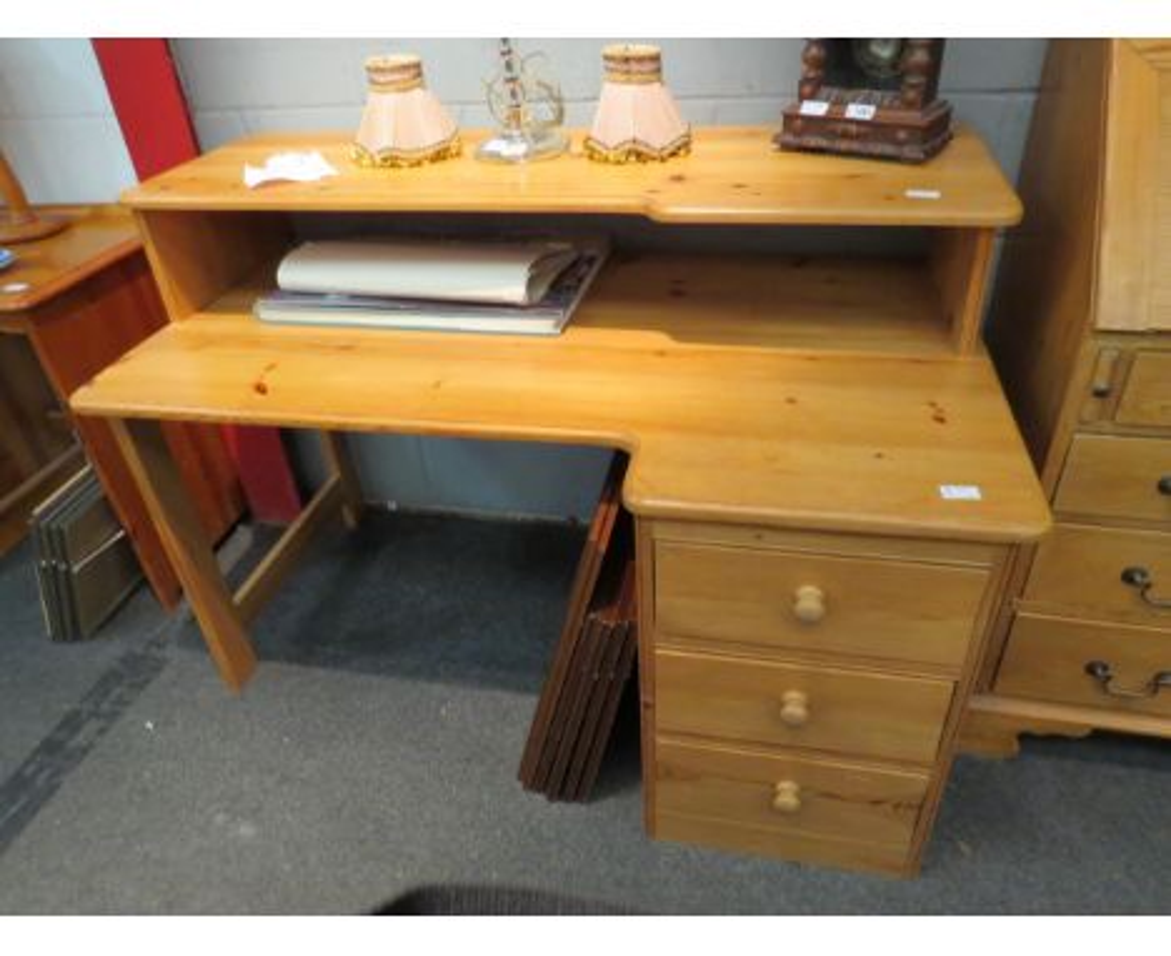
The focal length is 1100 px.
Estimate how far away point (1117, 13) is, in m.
1.509
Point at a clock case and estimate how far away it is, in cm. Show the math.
Pixel: (859, 91)
Edges: (784, 111), (949, 103)
Size in the image = √((949 - 784)² + (111 - 103)²) = 165 px
Actual size ≈ 24.5 cm
Depth = focal length × actual size / size in the image = 1100 × 24.5 / 165 = 163.3 cm
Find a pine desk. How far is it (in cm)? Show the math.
Pixel: (711, 436)
Edges: (133, 203), (997, 594)
Size in the image = √((997 - 133)² + (594 - 203)²) = 948 px
Actual size ≈ 134.5 cm
Depth = focal length × actual size / size in the image = 1100 × 134.5 / 948 = 156.1 cm
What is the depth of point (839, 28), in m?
1.628
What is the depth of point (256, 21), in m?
1.922
